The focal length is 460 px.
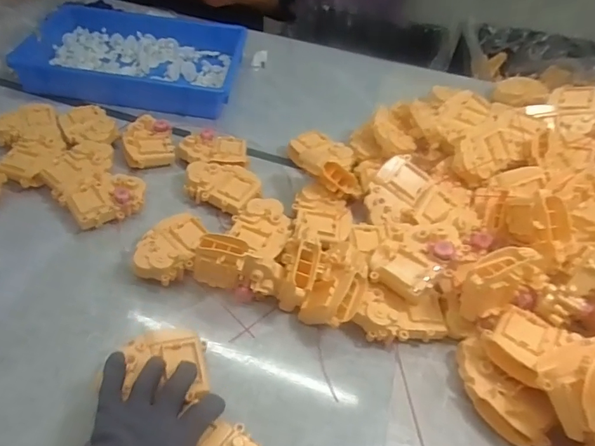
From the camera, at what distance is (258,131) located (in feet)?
2.48

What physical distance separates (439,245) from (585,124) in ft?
1.39

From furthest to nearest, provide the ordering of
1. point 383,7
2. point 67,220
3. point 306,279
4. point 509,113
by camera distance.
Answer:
point 383,7 > point 509,113 > point 67,220 > point 306,279

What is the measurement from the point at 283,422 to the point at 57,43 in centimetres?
79.5

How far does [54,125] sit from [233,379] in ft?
1.52

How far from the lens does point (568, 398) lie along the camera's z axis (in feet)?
1.33

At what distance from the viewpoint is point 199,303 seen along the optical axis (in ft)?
1.64

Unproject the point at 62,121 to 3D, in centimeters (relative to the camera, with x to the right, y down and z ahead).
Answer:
(-35.5, -15.3, 64.8)

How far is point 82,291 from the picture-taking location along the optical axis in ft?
1.60

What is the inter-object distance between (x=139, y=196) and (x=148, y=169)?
85mm

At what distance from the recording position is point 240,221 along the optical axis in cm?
55.5

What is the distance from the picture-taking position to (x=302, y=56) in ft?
3.12

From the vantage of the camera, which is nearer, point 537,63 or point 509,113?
point 509,113

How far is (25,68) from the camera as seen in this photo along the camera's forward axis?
731 mm

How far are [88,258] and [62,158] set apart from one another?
161 millimetres

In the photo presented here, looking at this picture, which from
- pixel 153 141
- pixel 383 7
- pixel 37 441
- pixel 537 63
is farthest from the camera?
pixel 383 7

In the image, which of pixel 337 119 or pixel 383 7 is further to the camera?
pixel 383 7

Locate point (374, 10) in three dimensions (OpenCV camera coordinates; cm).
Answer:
(26.9, -77.1, 170.2)

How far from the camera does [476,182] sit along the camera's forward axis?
641 mm

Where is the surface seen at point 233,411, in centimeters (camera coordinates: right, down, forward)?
(-6.1, 17.7, 42.2)

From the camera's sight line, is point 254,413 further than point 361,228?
No

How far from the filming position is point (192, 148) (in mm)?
641

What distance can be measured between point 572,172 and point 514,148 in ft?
0.35
